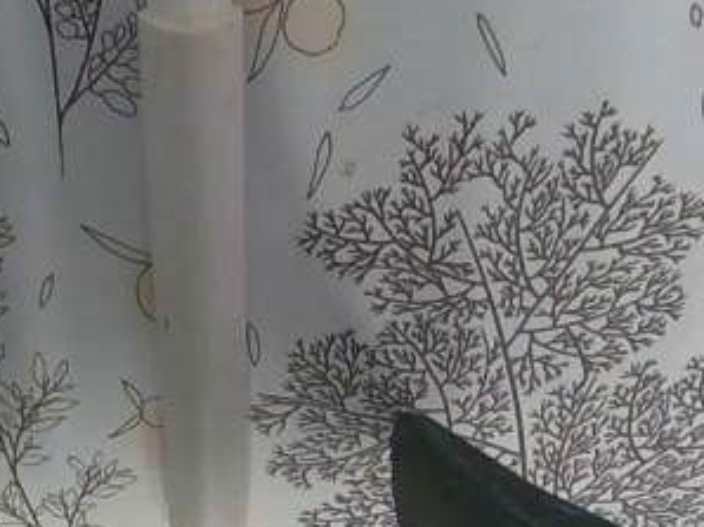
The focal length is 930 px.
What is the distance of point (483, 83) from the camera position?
0.129 metres

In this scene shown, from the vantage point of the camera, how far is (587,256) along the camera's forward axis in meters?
0.145

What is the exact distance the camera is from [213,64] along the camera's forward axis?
0.392ft

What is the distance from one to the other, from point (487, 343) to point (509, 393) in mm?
11

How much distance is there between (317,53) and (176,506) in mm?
81

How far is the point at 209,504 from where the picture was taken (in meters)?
0.156

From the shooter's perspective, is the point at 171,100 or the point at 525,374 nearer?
the point at 171,100

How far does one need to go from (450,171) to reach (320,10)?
3.0 cm

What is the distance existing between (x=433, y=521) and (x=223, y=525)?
0.051 m

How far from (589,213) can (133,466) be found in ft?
0.267

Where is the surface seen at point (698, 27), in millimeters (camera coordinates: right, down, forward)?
(44, -30, 130)

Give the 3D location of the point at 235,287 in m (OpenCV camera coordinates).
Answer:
(-0.017, 0.004, 0.136)

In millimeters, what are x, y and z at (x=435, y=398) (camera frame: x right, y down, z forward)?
(13, 22, 154)

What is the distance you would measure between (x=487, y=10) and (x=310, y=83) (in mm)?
24

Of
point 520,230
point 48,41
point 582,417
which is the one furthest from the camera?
point 582,417

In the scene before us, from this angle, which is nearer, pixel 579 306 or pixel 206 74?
pixel 206 74

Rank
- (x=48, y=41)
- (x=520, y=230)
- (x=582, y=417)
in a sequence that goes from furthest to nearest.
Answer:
1. (x=582, y=417)
2. (x=520, y=230)
3. (x=48, y=41)

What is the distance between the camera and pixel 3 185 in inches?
4.80

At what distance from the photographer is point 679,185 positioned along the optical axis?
0.466 feet

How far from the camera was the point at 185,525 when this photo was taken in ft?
0.520

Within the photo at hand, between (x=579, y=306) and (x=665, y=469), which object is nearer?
(x=579, y=306)

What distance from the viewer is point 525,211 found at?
0.140 meters

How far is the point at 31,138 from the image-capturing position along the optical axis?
0.120 meters
